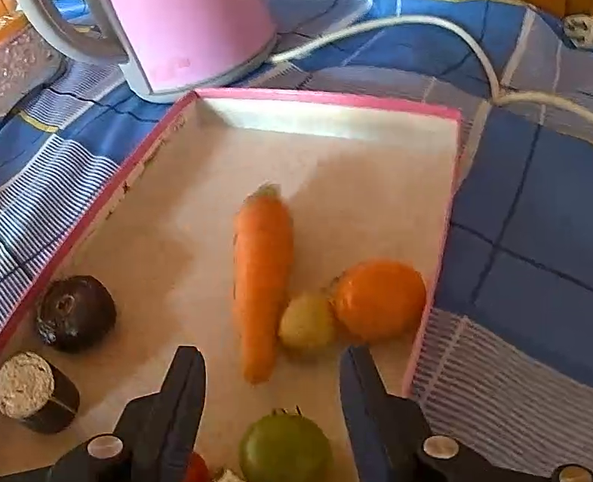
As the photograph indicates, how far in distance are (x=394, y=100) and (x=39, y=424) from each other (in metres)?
0.256

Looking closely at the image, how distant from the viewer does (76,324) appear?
8.05 inches

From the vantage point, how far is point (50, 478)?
6.3 centimetres

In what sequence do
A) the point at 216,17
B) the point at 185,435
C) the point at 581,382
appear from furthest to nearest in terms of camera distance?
the point at 216,17 > the point at 581,382 > the point at 185,435

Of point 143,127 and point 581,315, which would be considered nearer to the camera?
point 581,315

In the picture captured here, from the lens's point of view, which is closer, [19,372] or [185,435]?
[185,435]

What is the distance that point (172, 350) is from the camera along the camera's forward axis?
21.2cm

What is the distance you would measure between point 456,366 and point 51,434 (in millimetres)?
191

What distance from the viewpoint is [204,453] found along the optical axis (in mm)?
177

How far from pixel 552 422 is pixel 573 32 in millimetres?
339

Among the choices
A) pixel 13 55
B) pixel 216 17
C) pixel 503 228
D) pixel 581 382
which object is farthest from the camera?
pixel 13 55

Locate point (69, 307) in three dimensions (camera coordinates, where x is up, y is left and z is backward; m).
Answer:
(-0.033, 0.112, -0.209)

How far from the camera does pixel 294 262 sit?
23.4cm

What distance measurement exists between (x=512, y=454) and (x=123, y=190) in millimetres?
250

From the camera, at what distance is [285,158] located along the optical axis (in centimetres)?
28.4

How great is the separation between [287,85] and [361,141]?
95 millimetres

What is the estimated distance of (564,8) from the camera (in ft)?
1.095

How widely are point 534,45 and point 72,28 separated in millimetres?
358

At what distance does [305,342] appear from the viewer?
0.188 metres

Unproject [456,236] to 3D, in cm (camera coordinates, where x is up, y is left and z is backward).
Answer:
(0.2, -8.3, -23.1)

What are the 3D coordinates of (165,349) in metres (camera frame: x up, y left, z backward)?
(-0.052, 0.062, -0.213)

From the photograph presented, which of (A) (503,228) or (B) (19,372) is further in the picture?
(A) (503,228)

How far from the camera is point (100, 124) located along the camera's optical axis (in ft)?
1.219
